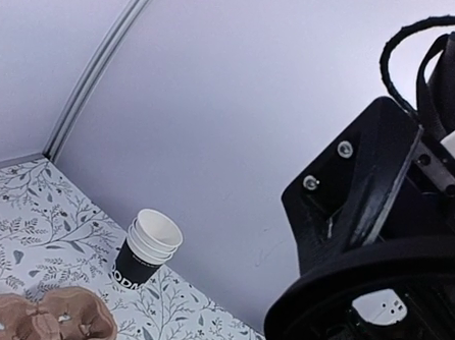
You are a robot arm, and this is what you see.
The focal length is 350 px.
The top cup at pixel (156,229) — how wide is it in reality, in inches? Approximately 3.3in.
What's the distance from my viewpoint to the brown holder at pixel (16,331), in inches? 13.4in or so.
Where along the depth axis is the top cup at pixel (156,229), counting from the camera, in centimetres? 55.0cm from the camera.
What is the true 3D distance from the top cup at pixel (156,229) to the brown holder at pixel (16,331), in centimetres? About 28.0cm.
